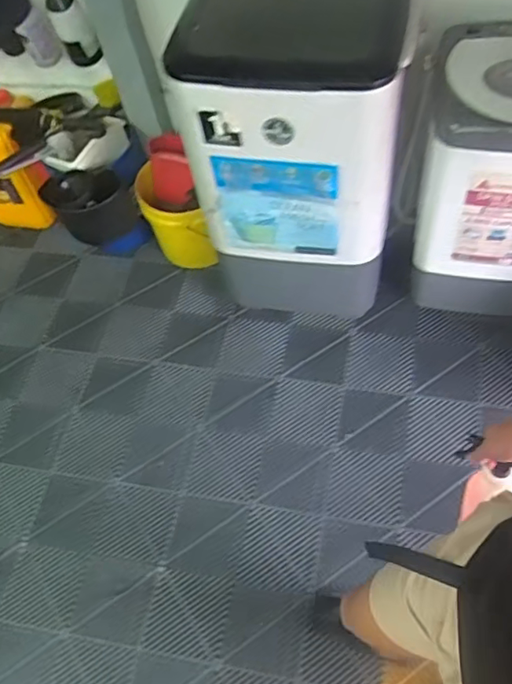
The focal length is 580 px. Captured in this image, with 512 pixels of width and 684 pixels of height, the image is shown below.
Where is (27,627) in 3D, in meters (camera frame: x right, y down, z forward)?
(-0.575, 0.720, 1.468)

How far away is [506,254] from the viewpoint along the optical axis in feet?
4.933

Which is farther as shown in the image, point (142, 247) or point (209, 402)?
point (142, 247)

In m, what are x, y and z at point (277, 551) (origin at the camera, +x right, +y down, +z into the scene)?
(0.057, 0.546, 1.492)

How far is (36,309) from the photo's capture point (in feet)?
6.535

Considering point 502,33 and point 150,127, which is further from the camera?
point 150,127

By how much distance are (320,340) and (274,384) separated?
0.201 meters

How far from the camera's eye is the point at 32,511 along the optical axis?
5.301ft

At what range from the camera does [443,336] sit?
5.745 feet

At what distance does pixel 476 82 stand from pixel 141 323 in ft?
3.913

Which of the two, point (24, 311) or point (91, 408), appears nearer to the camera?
point (91, 408)

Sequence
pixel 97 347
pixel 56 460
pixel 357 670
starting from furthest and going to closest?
pixel 97 347, pixel 56 460, pixel 357 670

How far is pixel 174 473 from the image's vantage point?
1.647m

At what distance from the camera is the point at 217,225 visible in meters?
1.597

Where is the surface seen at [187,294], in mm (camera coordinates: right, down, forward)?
(-226, -156, 1957)

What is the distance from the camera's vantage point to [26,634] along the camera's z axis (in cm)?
146.3

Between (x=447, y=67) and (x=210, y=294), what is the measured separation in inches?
38.06

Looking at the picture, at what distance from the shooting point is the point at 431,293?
5.682ft

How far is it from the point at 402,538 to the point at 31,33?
5.526ft

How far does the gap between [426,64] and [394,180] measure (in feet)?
1.118

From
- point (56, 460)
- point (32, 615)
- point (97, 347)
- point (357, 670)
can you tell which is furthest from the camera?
point (97, 347)

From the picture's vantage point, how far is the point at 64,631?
4.737ft

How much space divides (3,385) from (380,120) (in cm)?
137.3
